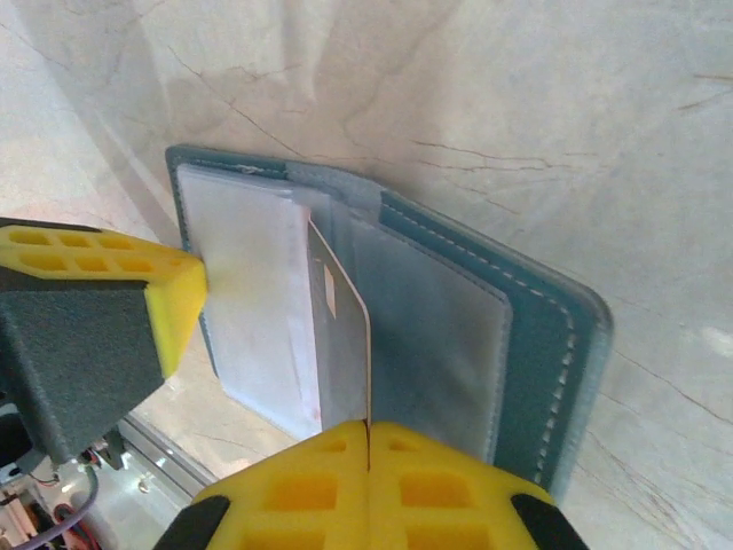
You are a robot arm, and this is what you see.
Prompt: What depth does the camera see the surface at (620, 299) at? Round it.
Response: Roughly 9 centimetres.

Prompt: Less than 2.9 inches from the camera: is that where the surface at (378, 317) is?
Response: No.

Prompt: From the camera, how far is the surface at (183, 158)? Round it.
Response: Roughly 15 centimetres.

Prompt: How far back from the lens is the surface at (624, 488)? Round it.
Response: Roughly 11 centimetres.

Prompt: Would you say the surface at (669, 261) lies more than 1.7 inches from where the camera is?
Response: Yes.

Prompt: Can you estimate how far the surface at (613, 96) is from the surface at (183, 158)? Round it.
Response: Roughly 13 centimetres.

